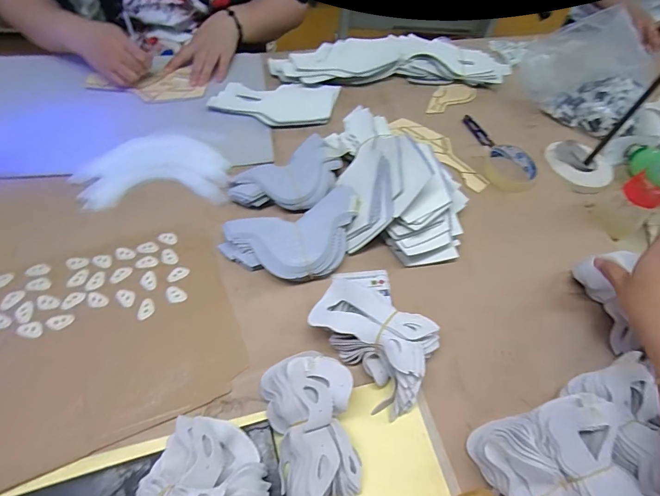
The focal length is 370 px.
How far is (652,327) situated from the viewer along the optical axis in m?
0.318

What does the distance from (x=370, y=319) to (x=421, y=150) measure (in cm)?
23.7

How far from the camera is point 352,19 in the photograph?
72.14 inches

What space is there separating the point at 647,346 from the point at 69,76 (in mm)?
990

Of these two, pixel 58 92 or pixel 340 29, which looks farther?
pixel 340 29

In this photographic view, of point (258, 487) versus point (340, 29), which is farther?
point (340, 29)

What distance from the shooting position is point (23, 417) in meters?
0.358

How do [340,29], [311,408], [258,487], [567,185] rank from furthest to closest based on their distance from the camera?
[340,29] > [567,185] > [311,408] > [258,487]

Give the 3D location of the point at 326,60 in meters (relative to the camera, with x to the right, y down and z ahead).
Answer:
(-0.006, -0.354, 0.703)

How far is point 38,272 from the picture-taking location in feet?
1.454

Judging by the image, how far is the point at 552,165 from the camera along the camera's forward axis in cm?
63.9

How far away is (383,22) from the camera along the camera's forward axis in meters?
1.950

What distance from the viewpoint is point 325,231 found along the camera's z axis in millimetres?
468

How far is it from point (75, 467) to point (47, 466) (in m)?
0.030

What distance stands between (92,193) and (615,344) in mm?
708

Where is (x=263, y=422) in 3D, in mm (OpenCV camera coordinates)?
(-66, 173, 367)

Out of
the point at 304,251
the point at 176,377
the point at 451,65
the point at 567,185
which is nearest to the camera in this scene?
the point at 176,377

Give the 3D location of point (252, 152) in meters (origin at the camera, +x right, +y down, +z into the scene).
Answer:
(-0.123, -0.150, 0.587)

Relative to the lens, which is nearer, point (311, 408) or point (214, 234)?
point (311, 408)

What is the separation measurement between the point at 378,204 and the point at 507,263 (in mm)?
204

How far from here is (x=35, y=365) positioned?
387 mm

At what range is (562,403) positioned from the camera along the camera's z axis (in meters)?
0.356

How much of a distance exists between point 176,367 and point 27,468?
14.5cm
